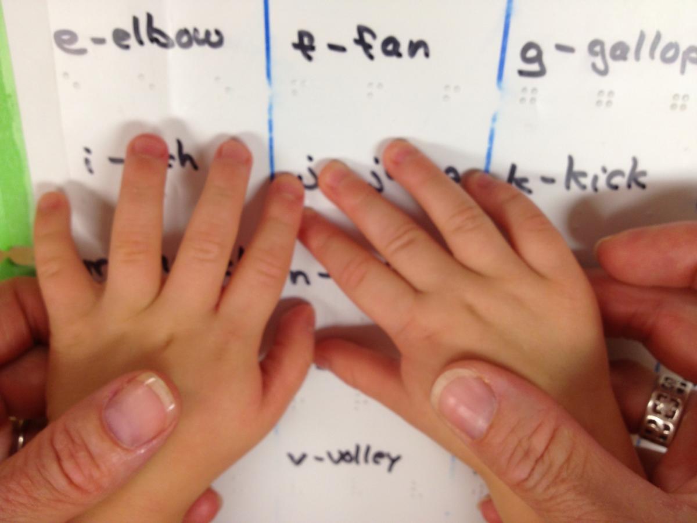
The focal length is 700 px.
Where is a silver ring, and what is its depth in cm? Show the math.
Pixel: (665, 409)
Endpoints: (654, 442), (676, 376)
Size in pixels = √((676 - 654)² + (442 - 376)²) = 70 px
True size ≈ 1.6 cm
Depth = focal length · true size / size in pixels = 700 · 1.6 / 70 = 16.0 cm
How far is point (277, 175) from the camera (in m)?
0.16
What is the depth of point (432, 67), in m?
0.15
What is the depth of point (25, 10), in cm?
14.4
